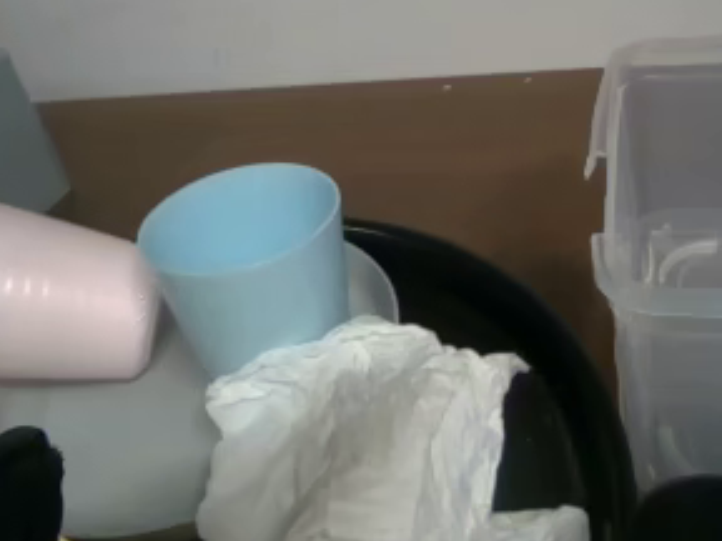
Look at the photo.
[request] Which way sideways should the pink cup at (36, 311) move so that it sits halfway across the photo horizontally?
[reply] right
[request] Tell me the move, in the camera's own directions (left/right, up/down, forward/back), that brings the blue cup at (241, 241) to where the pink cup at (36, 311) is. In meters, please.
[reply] left 0.069 m, down 0.024 m, back 0.038 m
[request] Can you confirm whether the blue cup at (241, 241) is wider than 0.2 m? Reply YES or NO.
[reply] NO
